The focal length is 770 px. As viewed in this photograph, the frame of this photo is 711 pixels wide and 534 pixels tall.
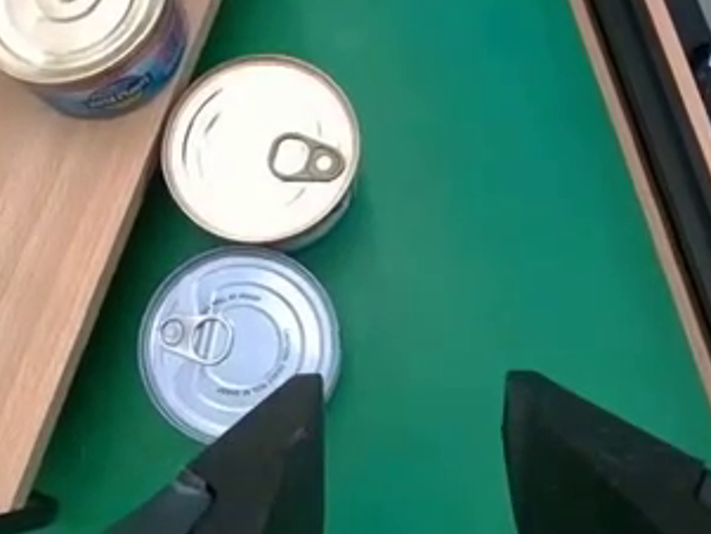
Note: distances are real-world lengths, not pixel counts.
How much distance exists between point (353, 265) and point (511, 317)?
76 millimetres

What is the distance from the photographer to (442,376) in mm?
349

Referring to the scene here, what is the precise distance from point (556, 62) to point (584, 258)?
0.099m

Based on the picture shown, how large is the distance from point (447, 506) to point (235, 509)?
0.286 metres

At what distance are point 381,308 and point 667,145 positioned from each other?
0.495 feet

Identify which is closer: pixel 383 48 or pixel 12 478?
pixel 12 478

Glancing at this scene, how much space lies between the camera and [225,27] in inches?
15.59

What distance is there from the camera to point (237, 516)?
6.6 cm

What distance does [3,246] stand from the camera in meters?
0.329

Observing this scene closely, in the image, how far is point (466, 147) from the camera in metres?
0.374

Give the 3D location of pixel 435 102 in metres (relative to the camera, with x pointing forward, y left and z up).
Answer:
(0.380, -0.039, 0.080)

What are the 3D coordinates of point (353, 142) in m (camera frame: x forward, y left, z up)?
(0.335, 0.001, 0.053)

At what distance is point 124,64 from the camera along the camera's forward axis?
0.992 ft

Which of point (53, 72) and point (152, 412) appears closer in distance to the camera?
point (53, 72)

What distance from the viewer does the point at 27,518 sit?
12.38 inches

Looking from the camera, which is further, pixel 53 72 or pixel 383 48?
pixel 383 48

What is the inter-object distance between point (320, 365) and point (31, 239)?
0.445 feet

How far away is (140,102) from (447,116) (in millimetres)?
145

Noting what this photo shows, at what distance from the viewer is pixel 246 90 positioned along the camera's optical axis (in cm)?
33.9

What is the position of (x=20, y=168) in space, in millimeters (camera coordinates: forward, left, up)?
(337, 148, 43)

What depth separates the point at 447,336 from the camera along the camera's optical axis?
0.354 meters
